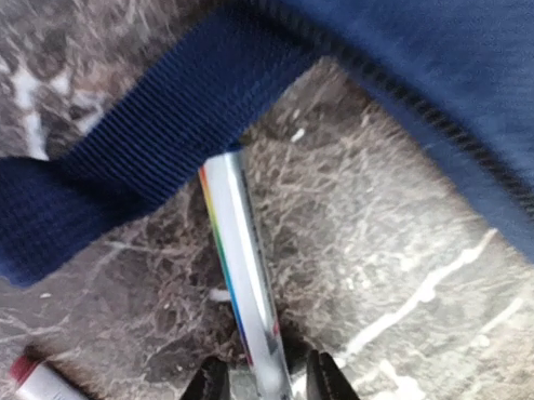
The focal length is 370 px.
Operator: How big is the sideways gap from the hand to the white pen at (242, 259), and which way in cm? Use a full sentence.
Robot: The side offset from the fingertips to the white pen at (242, 259) works out to 0.6 cm to the left.
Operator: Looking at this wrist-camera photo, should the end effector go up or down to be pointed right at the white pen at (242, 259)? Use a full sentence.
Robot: As shown by the wrist cam, the gripper reaches the white pen at (242, 259) in aim by moving up.
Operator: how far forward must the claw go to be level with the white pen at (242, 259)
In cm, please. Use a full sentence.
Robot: Ignoring sideways offset, the white pen at (242, 259) is ahead of the fingertips along the gripper's pointing direction by 0.7 cm.
